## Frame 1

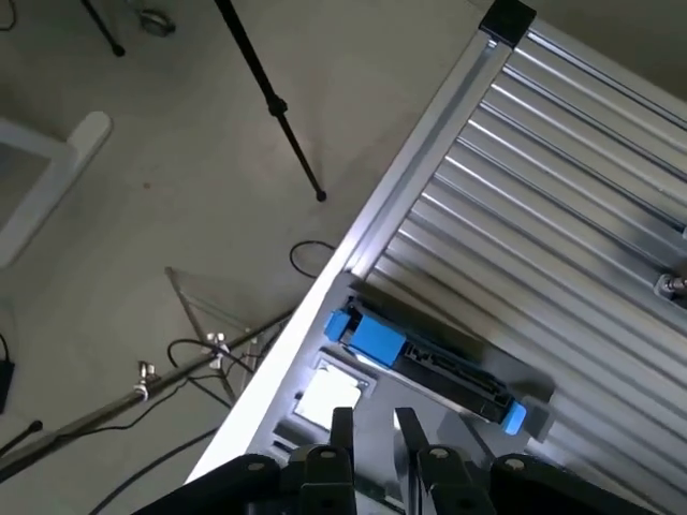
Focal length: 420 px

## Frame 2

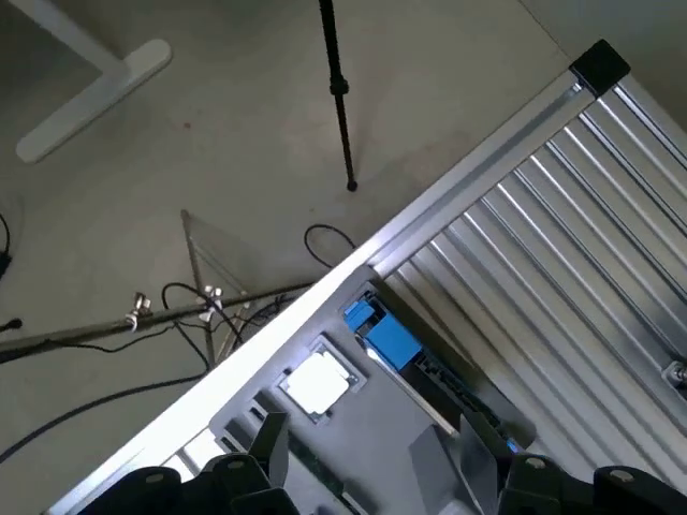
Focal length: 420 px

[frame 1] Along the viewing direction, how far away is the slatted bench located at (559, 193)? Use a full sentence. Seen from the camera, the slatted bench located at (559, 193) lies at a depth of 0.380 metres.
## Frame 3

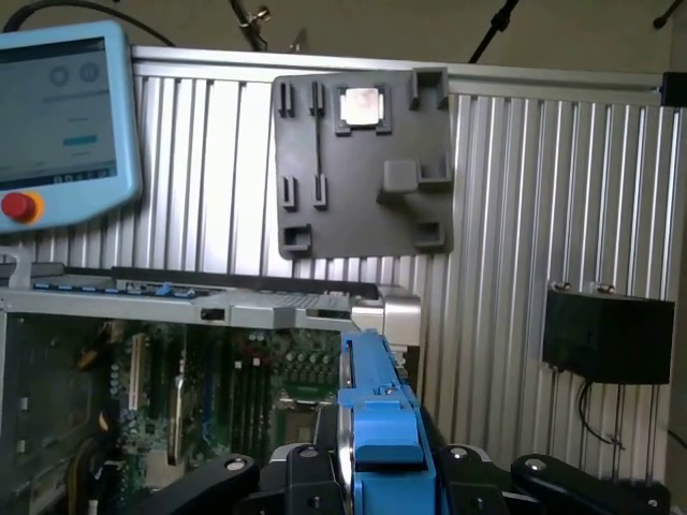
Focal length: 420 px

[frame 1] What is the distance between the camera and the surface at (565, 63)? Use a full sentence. The camera sees the surface at (565, 63) at a depth of 0.385 metres.
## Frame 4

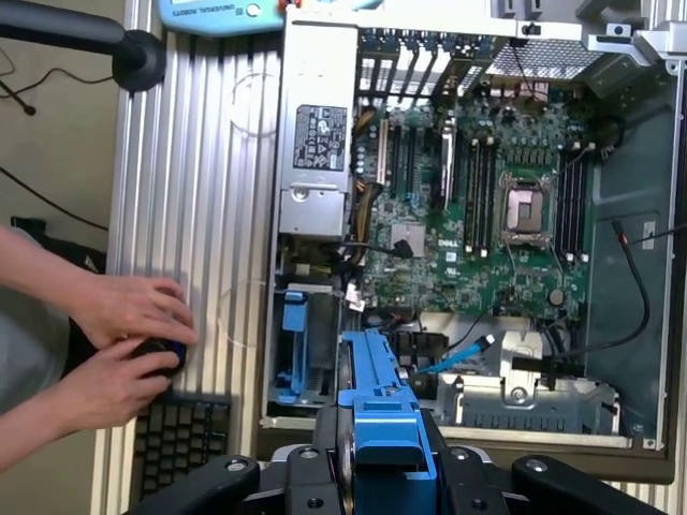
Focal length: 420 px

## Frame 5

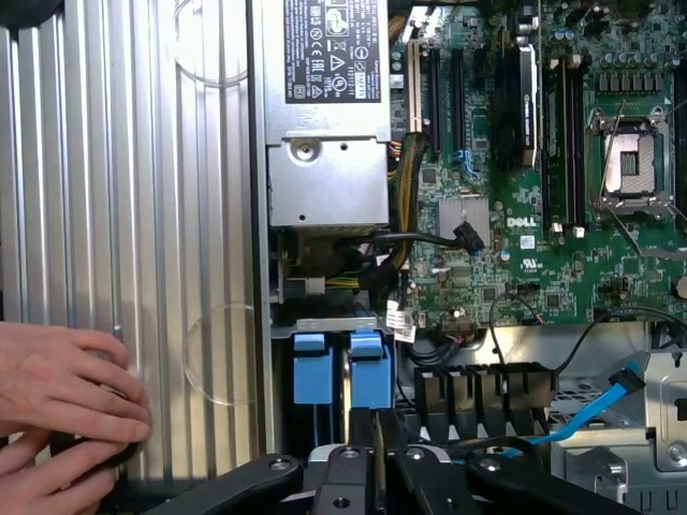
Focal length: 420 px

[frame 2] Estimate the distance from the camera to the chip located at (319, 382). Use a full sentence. From the lens, the chip located at (319, 382) is about 0.363 metres away.
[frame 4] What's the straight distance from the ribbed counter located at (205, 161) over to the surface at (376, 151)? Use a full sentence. The ribbed counter located at (205, 161) and the surface at (376, 151) are 0.239 metres apart.
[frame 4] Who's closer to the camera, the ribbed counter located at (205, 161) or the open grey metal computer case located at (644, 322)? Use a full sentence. In the comparison between the ribbed counter located at (205, 161) and the open grey metal computer case located at (644, 322), the closer to the camera is the open grey metal computer case.
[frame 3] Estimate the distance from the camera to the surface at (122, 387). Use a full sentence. The estimated depth of the surface at (122, 387) from the camera is 0.490 metres.
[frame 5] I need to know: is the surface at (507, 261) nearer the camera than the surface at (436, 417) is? no
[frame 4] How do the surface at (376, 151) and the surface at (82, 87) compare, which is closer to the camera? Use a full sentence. The nearer to the camera, of the surface at (376, 151) and the surface at (82, 87), is the surface at (376, 151).
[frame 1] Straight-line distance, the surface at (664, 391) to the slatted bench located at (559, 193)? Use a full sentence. Taking depth into account, the surface at (664, 391) and the slatted bench located at (559, 193) are 0.197 metres apart.
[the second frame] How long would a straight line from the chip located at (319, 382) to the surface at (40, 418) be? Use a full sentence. Measured point to point, the chip located at (319, 382) and the surface at (40, 418) are 1.303 metres apart.
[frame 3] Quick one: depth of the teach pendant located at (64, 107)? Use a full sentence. The teach pendant located at (64, 107) sits 0.476 metres from the camera.
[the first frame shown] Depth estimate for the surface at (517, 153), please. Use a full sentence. Along the camera's viewing axis, the surface at (517, 153) is 0.385 metres out.
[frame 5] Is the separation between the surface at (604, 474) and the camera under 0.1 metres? no
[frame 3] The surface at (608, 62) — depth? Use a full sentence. The surface at (608, 62) sits 1.310 metres from the camera.
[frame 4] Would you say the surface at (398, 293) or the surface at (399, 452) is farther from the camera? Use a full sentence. Measured from the camera, the farther of the surface at (398, 293) and the surface at (399, 452) is the surface at (398, 293).
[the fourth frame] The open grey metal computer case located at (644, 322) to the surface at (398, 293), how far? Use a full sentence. Going straight from the open grey metal computer case located at (644, 322) to the surface at (398, 293) covers 0.275 metres.
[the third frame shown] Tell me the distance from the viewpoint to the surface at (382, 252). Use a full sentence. The range from the camera to the surface at (382, 252) is 0.499 metres.
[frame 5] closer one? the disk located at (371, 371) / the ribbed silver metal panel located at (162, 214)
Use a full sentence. The disk located at (371, 371) and the ribbed silver metal panel located at (162, 214) differ in depth, and the closer of them is the disk.
